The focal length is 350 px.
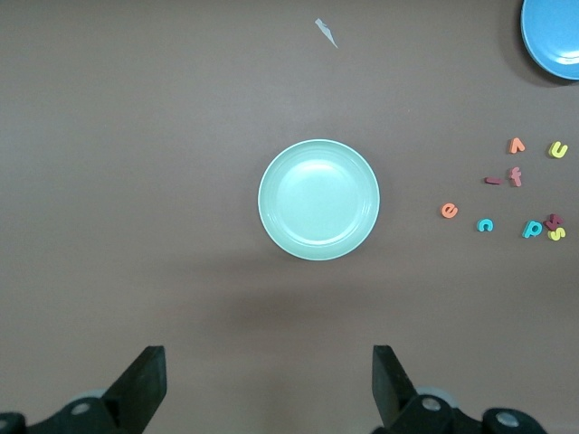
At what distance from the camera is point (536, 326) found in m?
0.63

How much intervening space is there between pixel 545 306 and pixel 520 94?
0.38 m

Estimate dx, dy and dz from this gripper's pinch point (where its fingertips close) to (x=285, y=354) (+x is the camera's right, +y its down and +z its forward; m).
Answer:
(-0.002, 0.179, 0.466)

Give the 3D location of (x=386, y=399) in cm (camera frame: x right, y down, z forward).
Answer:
(3.4, 6.5, 12.7)

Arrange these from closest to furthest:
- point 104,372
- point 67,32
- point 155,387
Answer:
point 155,387 → point 67,32 → point 104,372

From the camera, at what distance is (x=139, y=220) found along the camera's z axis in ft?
1.95

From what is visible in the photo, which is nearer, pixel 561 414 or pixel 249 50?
pixel 249 50

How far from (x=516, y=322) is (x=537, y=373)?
0.367ft

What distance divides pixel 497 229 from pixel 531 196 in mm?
80

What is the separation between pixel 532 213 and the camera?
0.60 m

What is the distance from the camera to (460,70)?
0.57 m

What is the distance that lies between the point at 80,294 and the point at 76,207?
0.15m

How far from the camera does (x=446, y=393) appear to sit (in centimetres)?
64.4

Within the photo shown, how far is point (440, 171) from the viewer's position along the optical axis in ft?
1.94

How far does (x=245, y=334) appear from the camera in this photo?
0.62 metres

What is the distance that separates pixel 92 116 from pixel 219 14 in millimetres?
263

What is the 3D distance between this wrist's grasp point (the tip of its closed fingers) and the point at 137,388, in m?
0.06

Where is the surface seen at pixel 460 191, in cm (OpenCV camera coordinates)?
(28.7, -5.1, 59.7)

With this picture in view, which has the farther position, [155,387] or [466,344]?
[466,344]

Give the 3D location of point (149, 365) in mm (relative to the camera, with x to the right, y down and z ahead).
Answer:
(-55, 55, 133)

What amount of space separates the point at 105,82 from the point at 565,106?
2.489ft

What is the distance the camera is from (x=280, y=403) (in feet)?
2.11

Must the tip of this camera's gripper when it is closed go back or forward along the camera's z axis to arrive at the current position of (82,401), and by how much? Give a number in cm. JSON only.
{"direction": "back", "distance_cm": 5.9}

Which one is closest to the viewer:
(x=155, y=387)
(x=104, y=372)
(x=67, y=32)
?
(x=155, y=387)

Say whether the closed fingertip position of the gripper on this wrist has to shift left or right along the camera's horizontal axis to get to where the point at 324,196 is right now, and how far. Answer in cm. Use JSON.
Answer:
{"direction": "right", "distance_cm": 6.4}

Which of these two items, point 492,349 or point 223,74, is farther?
point 492,349

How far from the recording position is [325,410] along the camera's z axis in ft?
2.12
